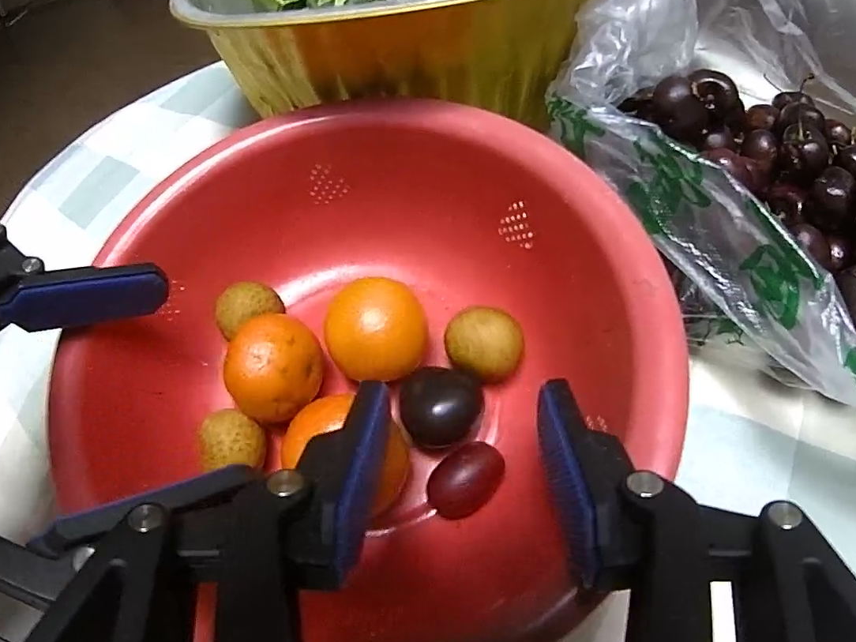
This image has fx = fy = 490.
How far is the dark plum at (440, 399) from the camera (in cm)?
15.6
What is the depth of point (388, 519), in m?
0.143
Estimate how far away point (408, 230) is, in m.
0.194
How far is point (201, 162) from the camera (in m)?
0.166
